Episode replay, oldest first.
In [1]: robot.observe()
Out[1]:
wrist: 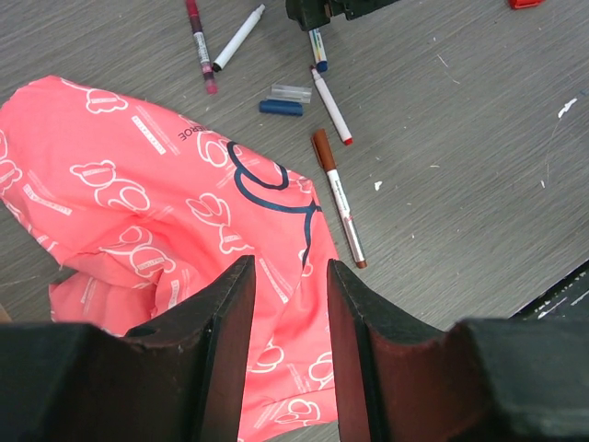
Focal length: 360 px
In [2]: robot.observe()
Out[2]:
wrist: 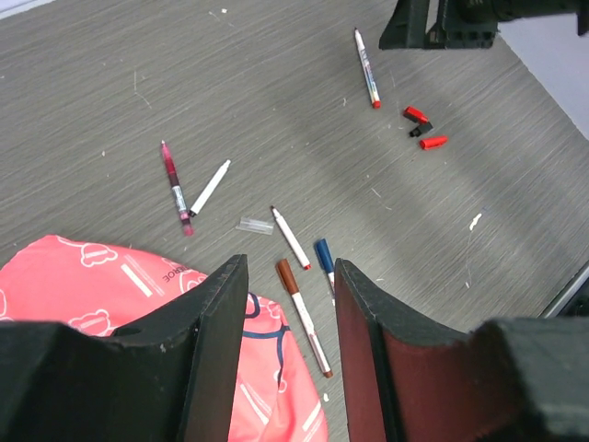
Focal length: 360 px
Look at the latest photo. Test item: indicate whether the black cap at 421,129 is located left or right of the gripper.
right

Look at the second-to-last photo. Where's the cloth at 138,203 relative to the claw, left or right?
left

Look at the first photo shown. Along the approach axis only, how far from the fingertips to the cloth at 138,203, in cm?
10.7

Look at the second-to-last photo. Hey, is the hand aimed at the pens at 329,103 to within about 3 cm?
No

